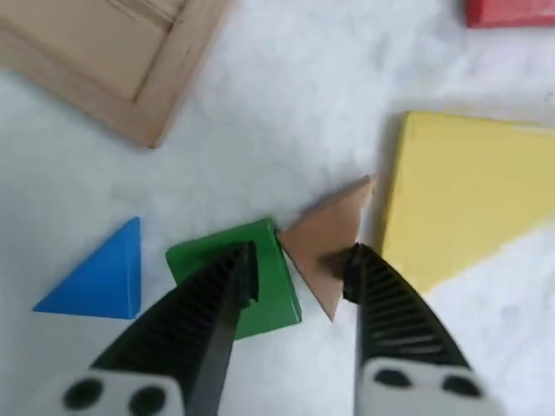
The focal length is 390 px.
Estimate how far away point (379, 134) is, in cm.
11.7
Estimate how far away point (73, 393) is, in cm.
7.1
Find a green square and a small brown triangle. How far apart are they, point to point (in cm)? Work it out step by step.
Green square: pixel (276, 299), depth: about 12.4 cm
Small brown triangle: pixel (325, 238), depth: about 11.7 cm
Difference across the image: about 2.5 cm
Depth difference = 12.4 - 11.7 = 0.7 cm
Distance = sqrt(difference across the image^2 + depth difference^2) = sqrt(2.5^2 + 0.7^2) = 2.6 cm
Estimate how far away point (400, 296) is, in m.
0.099
